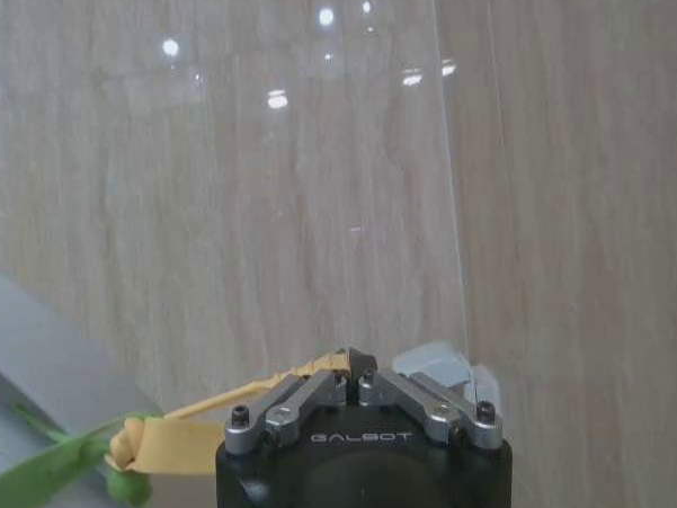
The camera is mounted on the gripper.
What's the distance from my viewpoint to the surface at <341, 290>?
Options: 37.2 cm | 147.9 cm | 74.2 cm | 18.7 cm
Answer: 74.2 cm
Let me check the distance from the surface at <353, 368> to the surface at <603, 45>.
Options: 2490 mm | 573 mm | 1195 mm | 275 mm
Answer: 275 mm
